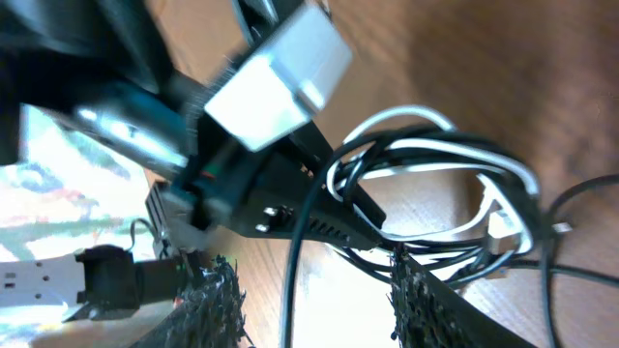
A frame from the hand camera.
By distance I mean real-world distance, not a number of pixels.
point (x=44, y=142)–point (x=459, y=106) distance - 38 in.
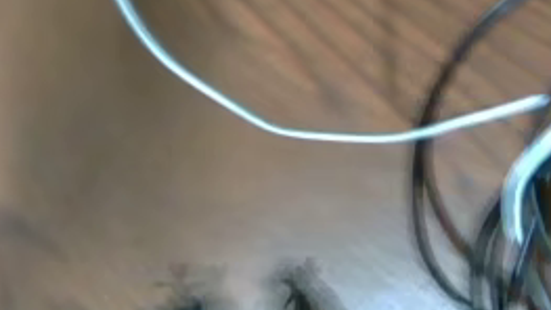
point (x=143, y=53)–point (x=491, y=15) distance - 8 in.
